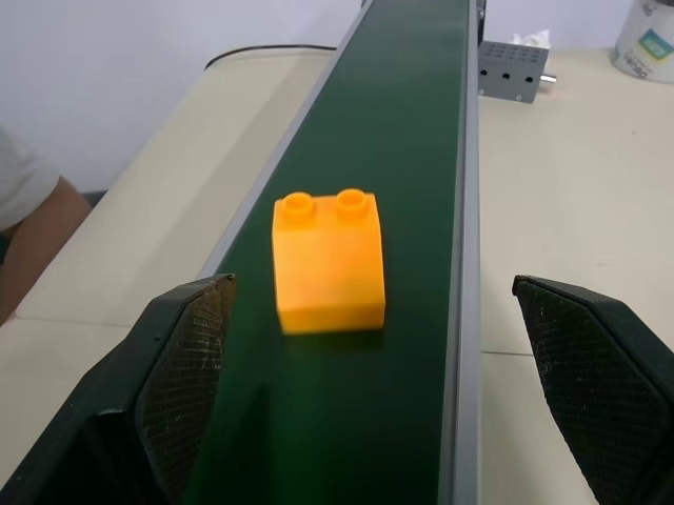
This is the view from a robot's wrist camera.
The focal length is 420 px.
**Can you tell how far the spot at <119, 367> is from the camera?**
6.1 centimeters

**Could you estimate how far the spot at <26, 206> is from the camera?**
55.0 centimeters

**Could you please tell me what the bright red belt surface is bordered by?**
The belt is dark green, not red; it has grey edges.

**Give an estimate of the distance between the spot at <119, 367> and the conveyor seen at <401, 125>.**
16.9 centimeters

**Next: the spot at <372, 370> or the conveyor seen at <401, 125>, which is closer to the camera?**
the spot at <372, 370>

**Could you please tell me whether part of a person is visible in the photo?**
Yes, part of a person's arm is visible at the left edge.

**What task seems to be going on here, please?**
Picking a toy block off a conveyor belt

